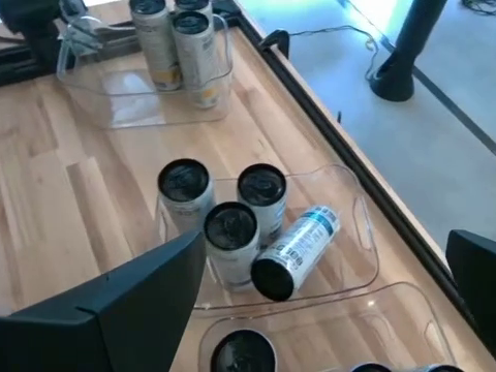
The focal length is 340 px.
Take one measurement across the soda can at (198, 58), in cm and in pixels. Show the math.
True span ≈ 6.0 cm
Endpoints: (179, 62), (217, 56)
Apparent span = √((217 - 179)² + (62 - 56)²) = 38 px
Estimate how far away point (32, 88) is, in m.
0.596
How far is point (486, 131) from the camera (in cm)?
185.8
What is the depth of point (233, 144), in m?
0.581
